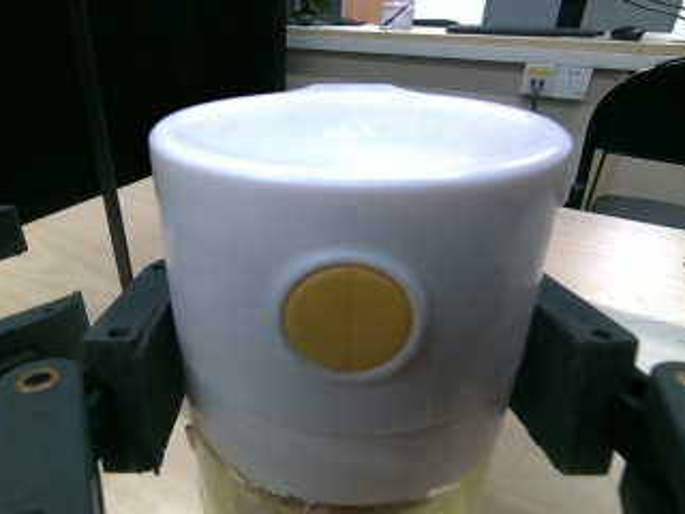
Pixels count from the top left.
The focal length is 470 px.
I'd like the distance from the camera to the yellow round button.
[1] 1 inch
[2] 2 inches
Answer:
[2] 2 inches
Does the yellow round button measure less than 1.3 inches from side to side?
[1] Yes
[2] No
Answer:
[1] Yes
